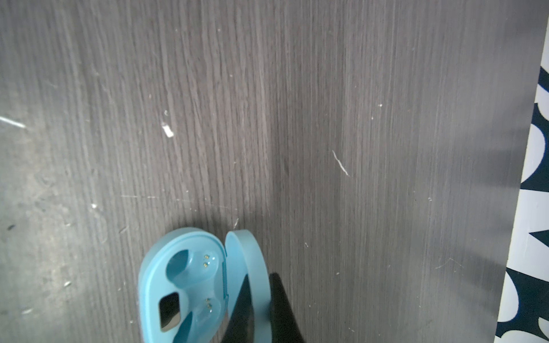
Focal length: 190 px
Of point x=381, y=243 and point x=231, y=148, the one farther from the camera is point x=381, y=243.
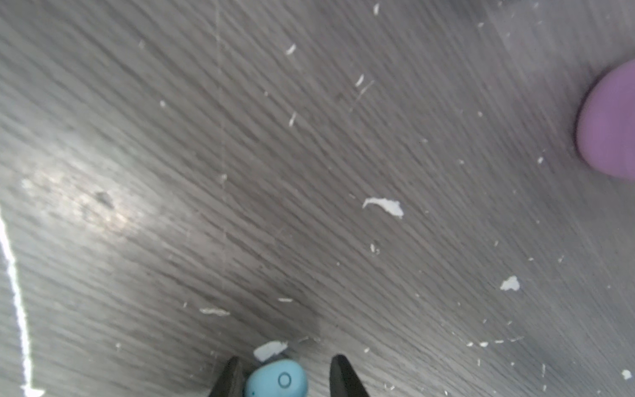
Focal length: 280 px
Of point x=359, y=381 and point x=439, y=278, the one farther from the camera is point x=439, y=278.
